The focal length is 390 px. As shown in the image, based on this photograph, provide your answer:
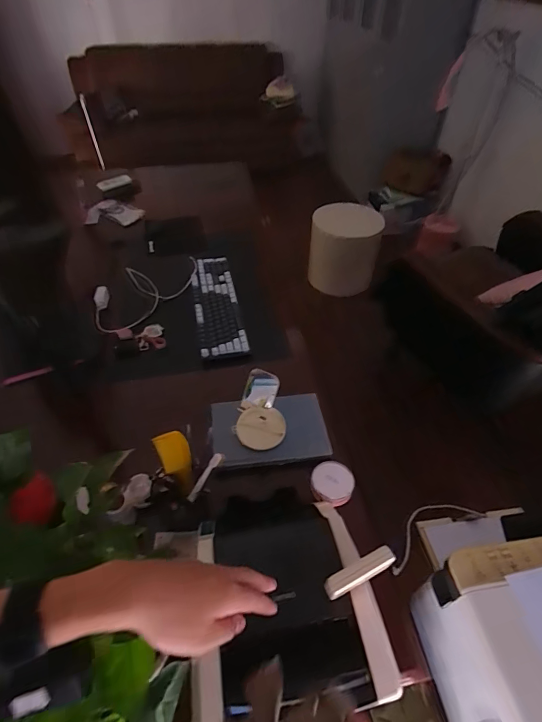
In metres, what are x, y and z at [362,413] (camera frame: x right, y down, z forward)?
(0.369, 0.212, 1.568)

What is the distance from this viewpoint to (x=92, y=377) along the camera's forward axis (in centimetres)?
93.9

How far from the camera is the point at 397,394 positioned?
58.73 inches

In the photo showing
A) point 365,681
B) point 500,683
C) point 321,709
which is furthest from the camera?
point 500,683

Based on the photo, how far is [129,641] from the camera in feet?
1.299

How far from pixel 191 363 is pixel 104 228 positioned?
2.357 feet

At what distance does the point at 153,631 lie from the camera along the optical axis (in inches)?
12.16

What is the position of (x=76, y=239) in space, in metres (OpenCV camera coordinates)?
(-0.681, -0.425, 1.355)

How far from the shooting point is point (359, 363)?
1635 mm

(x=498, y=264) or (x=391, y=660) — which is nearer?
(x=391, y=660)

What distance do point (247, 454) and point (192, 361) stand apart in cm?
31.5

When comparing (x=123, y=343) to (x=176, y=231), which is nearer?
(x=123, y=343)

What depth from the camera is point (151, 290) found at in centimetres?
113.8

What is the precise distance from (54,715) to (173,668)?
117mm

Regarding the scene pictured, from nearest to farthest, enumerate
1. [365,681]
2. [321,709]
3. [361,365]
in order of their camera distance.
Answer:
[321,709] < [365,681] < [361,365]

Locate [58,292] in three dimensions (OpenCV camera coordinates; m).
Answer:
(-0.754, -0.242, 1.373)

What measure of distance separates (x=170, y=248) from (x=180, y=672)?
1.164 meters

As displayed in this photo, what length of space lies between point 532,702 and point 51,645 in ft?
1.772

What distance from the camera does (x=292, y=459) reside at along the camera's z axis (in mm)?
757

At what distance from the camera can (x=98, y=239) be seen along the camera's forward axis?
1337 millimetres

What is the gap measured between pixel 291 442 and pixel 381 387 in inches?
34.63

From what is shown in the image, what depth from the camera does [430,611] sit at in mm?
582
